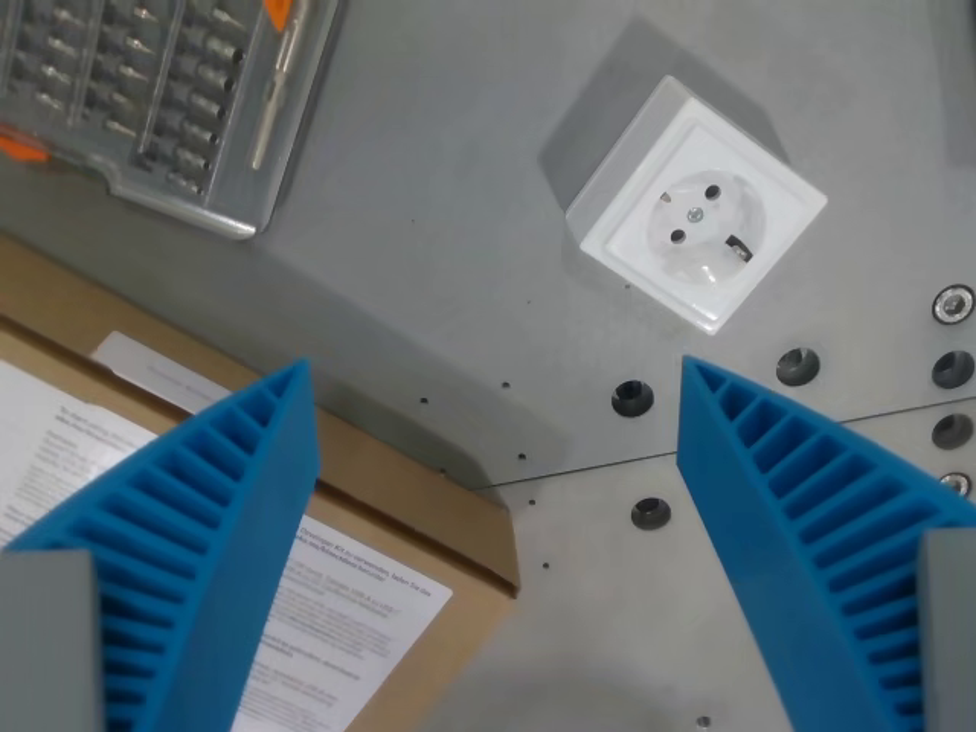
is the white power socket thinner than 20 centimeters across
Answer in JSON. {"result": true}
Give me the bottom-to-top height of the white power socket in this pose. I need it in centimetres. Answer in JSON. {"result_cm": 4.8}
